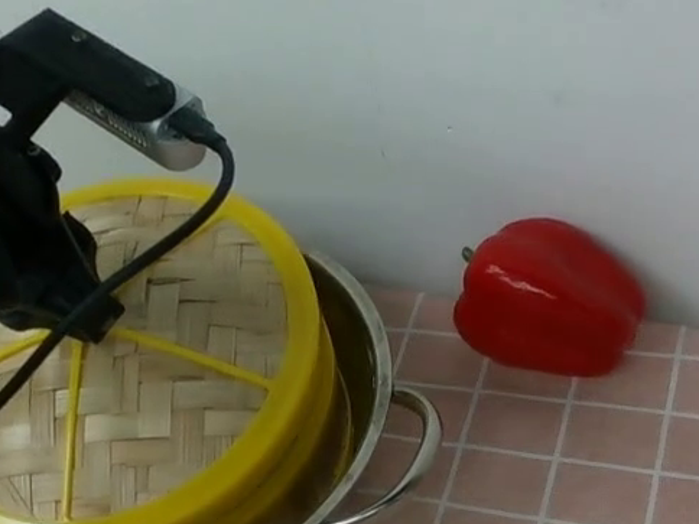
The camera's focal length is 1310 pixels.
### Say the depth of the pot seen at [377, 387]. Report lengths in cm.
64.4 centimetres.

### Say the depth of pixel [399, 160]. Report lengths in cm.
74.4 centimetres.

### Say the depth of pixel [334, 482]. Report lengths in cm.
62.4 centimetres.

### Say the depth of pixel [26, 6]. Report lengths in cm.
75.6 centimetres.

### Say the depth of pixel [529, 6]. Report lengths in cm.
65.6 centimetres.

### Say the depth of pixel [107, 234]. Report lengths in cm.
70.7 centimetres.

